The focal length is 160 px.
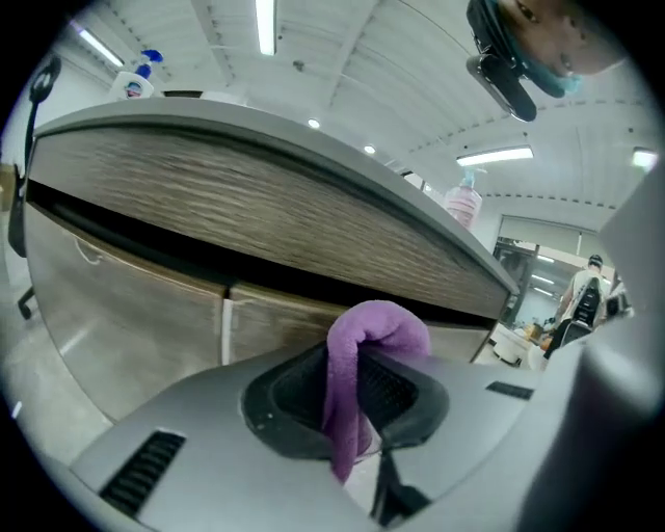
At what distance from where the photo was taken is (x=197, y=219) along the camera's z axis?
8.8 cm

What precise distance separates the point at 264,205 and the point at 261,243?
2.6 cm

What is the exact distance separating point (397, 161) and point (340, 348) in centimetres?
364.0

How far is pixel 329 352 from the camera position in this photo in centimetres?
9.2

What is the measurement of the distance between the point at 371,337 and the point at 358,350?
1.2 cm

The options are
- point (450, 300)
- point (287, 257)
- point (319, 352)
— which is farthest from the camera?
point (450, 300)

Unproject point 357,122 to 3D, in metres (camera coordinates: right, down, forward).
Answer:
(0.379, -2.494, 2.149)

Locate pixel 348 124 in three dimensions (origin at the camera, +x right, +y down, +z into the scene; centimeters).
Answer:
(22.3, -252.9, 223.9)

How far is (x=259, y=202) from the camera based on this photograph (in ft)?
0.288

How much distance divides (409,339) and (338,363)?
5.0cm

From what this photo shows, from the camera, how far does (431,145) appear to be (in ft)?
6.915

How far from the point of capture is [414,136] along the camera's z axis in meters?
2.103

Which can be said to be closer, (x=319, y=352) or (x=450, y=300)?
(x=319, y=352)

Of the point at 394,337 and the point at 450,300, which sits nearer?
the point at 394,337

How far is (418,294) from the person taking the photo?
5.40 inches

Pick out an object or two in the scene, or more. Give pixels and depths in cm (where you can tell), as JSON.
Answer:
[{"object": "cloth", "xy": [343, 362], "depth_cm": 9.1}, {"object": "wood-grain cabinet doors", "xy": [144, 311]}]

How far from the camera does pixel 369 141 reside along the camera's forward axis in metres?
2.548

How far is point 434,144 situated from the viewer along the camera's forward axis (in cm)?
204.4
